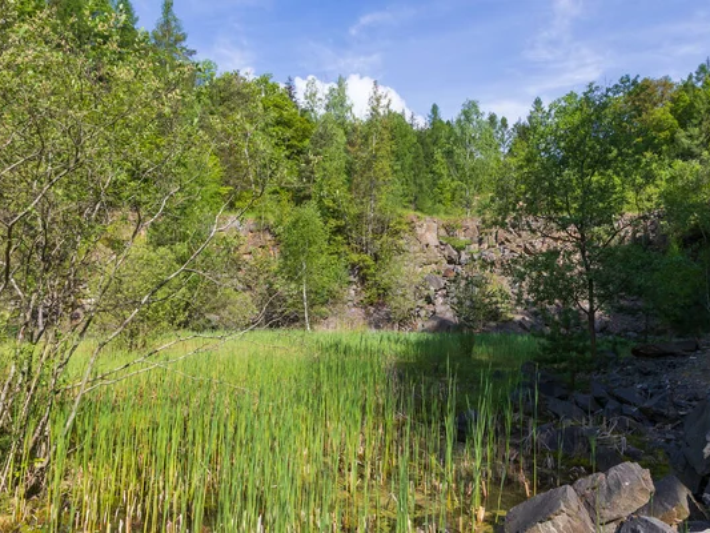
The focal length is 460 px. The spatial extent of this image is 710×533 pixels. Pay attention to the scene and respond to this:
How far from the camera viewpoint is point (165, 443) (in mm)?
3832

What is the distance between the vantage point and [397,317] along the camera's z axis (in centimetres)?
2531

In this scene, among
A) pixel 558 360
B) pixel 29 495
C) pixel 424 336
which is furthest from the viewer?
pixel 424 336

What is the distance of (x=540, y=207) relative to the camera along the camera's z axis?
30.8 feet

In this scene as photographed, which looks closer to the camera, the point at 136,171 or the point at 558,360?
the point at 136,171

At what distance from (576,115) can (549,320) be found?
434 cm

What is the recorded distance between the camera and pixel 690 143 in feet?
121

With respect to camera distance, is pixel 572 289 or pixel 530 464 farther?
pixel 572 289

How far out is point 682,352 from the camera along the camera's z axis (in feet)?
36.5

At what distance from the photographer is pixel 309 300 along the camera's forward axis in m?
24.2

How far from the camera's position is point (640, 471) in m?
3.42

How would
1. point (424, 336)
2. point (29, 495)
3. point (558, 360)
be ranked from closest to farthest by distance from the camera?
point (29, 495) → point (558, 360) → point (424, 336)

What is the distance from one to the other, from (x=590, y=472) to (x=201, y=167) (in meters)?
5.01

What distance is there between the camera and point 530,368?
9389 mm

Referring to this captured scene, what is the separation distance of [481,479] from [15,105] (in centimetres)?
481

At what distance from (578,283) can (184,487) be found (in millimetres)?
7995

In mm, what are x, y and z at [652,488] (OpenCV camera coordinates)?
(2177, 1625, 3305)

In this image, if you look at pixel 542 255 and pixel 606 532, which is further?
pixel 542 255

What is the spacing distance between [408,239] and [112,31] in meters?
26.6

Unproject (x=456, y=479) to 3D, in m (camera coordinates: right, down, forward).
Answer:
(0.96, 2.00, 4.31)

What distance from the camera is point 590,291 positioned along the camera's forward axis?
889 centimetres

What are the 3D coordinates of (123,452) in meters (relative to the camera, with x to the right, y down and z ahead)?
(-1.97, 1.58, 4.00)

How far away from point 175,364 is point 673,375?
373 inches
